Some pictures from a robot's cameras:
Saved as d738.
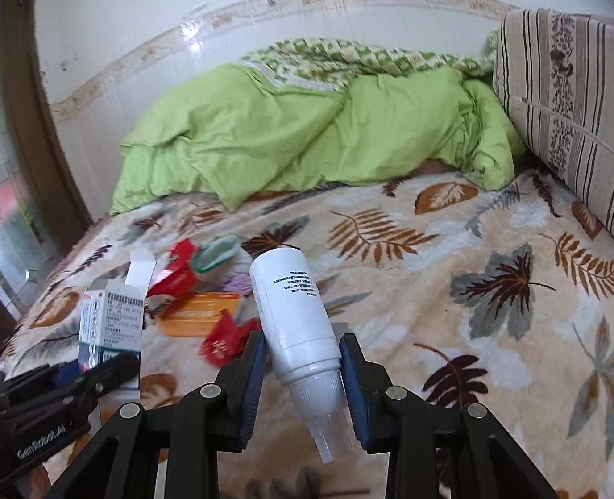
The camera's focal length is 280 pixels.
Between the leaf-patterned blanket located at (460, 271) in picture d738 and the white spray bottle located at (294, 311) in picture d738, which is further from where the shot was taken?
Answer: That would be the leaf-patterned blanket.
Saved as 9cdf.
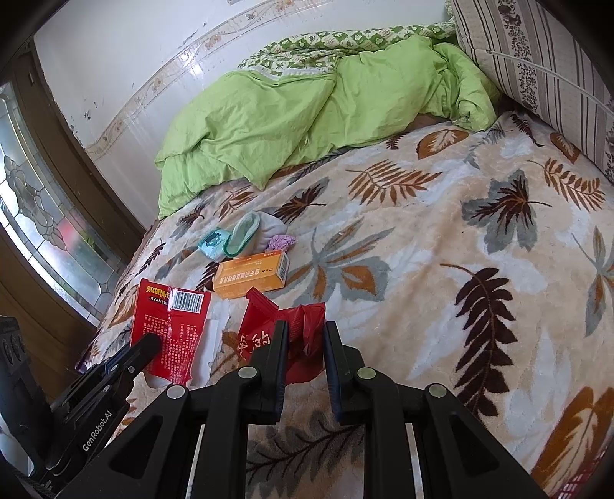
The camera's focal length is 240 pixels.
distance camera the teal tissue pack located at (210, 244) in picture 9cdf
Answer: Its depth is about 15.2 inches.
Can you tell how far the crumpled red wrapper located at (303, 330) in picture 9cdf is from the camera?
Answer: The depth is 4.8 inches.
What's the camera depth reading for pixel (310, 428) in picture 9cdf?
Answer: 6.1 inches, roughly.
